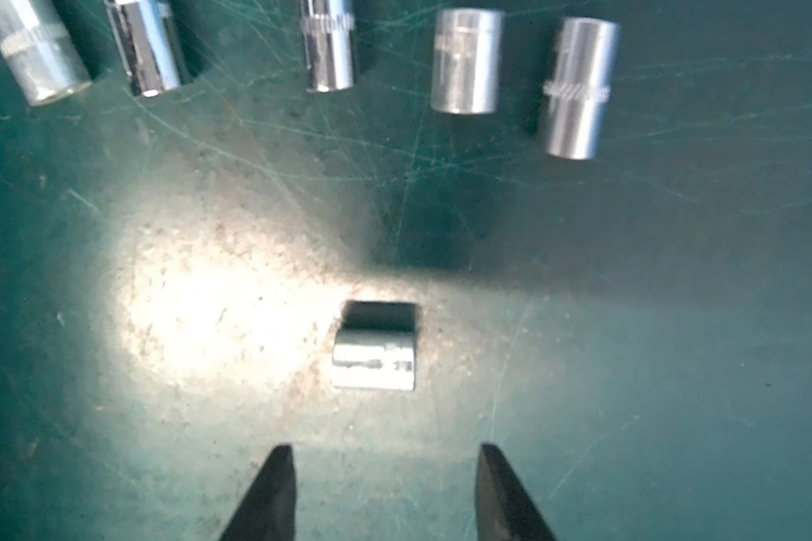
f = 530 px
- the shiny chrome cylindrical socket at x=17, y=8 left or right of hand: left
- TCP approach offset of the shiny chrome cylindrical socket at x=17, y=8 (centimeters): 4.7
